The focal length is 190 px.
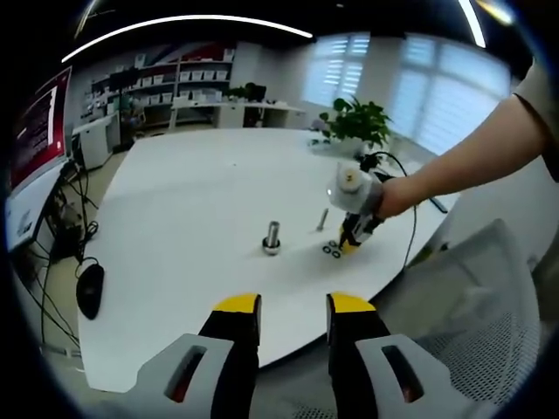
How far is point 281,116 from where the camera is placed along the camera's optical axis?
11.472 feet

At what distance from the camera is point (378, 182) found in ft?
0.850

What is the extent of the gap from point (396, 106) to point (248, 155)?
2540mm

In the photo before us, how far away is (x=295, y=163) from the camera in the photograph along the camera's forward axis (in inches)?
29.56

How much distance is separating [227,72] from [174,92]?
1.558 m

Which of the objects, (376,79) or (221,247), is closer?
(221,247)

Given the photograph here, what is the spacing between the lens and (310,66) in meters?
3.311

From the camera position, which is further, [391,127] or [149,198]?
[391,127]

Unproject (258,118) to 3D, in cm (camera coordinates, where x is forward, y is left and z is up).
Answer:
(367.9, 71.6, 211.9)

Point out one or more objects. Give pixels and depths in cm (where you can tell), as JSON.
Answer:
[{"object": "stud", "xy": [272, 236], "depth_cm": 33.1}, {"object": "washers", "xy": [332, 250], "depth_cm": 38.9}, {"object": "table", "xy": [175, 201], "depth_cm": 41.4}, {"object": "potted plant", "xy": [356, 124], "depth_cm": 87.2}, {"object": "computer mouse", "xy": [89, 290]}]

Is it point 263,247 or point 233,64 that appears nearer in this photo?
point 263,247

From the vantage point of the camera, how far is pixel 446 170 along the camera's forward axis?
0.673 ft

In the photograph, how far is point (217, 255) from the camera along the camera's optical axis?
0.321 metres

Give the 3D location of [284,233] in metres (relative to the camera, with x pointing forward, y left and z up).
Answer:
(0.406, 0.015, -0.043)

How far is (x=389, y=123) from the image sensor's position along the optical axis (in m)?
2.230

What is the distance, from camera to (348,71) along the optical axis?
2.546 m

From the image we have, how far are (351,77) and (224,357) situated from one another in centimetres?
372.3

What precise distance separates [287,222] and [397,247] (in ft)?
1.005
